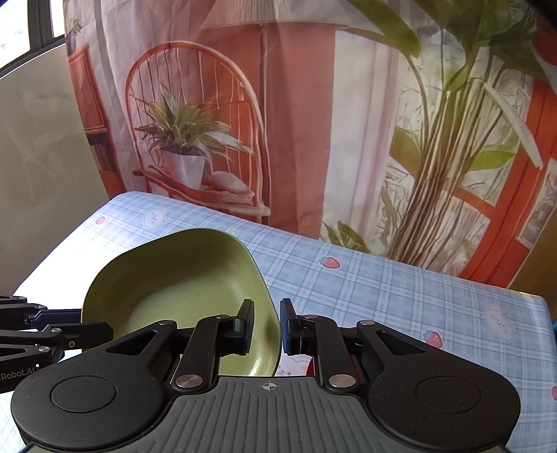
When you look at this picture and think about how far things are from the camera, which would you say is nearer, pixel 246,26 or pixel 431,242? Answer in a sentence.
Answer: Of pixel 246,26 and pixel 431,242, the shallower in depth is pixel 246,26.
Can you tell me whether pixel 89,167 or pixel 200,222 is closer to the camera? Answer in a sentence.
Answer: Of pixel 89,167 and pixel 200,222, the camera is closer to pixel 200,222.
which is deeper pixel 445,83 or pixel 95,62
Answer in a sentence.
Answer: Given pixel 445,83 and pixel 95,62, the farther one from the lens is pixel 95,62.
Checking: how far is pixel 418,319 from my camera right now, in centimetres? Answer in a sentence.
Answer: In camera coordinates, pixel 418,319 has a depth of 29.3 cm.
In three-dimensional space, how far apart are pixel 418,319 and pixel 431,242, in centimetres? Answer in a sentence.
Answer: A string stretched from pixel 418,319 to pixel 431,242 would measure 16.7 cm.
